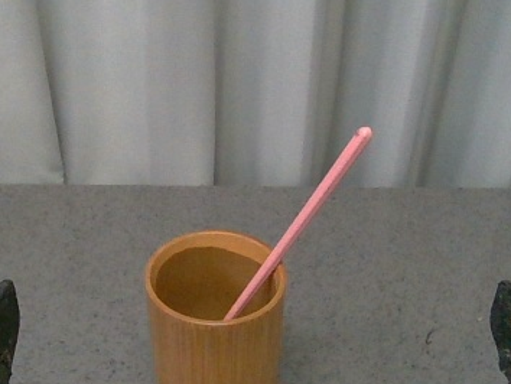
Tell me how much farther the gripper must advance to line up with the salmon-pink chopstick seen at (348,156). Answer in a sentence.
The approach depth from the fingertips to the salmon-pink chopstick seen at (348,156) is about 0.188 meters.
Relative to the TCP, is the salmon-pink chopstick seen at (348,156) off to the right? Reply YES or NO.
YES
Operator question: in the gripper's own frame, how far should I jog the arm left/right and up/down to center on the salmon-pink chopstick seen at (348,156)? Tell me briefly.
The gripper should go 0.071 meters right and 0.076 meters down.
